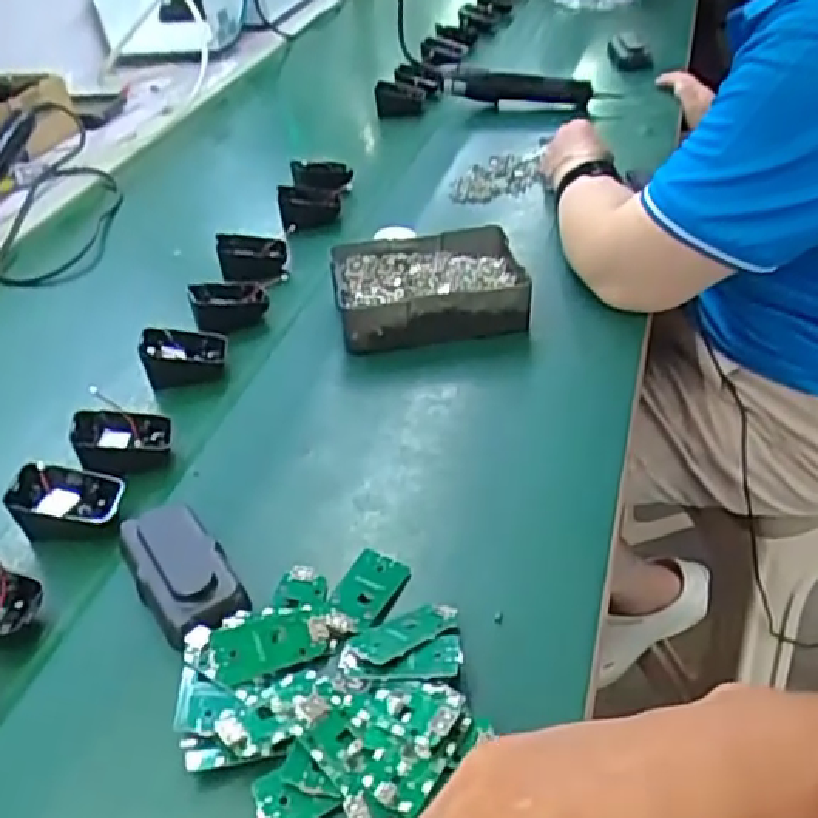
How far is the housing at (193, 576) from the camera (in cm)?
52.1
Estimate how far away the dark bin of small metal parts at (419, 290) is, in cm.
76.0
